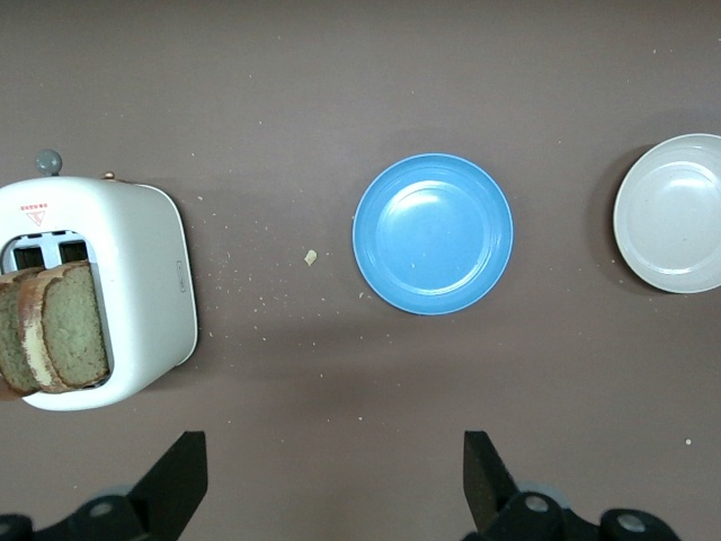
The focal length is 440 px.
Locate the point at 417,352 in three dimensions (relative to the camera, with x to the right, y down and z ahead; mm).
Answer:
(71, 102, 579)

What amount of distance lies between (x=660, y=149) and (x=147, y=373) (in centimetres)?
65.1

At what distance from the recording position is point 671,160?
0.549m

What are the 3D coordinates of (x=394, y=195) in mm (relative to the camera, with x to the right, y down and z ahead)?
(38, -99, 544)

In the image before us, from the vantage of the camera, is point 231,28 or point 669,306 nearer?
point 231,28

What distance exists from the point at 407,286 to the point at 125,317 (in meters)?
0.319

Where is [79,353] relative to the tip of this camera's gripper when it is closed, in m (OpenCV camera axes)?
(-0.239, 0.006, 0.215)

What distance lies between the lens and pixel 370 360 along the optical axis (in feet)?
1.901

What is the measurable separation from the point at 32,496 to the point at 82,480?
72 millimetres

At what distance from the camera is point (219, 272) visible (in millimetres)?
563

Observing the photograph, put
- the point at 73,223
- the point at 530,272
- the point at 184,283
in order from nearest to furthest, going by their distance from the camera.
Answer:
the point at 73,223 < the point at 184,283 < the point at 530,272

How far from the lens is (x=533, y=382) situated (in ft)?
1.926

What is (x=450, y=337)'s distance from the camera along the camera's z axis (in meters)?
0.578

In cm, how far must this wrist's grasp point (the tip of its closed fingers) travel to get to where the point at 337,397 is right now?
43.2

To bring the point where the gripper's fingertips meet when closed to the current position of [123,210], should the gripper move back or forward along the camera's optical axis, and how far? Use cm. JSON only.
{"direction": "forward", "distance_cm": 25.5}

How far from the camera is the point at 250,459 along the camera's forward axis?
592 millimetres

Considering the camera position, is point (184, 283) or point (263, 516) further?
point (263, 516)

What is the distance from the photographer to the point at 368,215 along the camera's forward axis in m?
0.542

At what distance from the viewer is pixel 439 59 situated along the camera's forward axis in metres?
0.539

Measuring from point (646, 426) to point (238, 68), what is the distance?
2.354 feet

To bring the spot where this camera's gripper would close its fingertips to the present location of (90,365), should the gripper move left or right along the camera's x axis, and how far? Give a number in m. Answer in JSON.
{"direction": "left", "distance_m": 0.238}

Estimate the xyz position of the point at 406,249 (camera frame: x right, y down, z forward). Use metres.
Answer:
(0.053, -0.033, 0.555)

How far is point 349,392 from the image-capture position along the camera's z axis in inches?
22.97

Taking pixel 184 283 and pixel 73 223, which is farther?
pixel 184 283

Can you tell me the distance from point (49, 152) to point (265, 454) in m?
0.436

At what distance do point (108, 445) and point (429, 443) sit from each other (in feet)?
1.429

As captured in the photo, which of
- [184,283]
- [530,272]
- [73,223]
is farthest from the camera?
[530,272]
